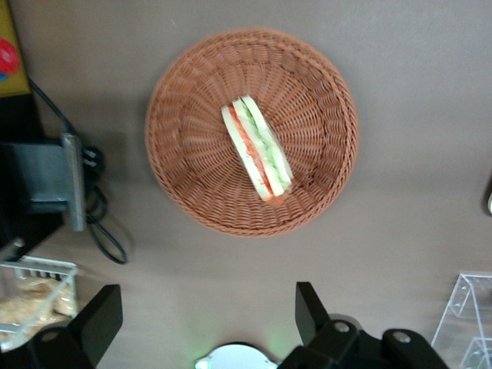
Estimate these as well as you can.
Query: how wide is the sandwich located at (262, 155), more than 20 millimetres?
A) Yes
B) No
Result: A) Yes
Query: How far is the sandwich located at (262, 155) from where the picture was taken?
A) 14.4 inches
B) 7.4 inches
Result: A) 14.4 inches
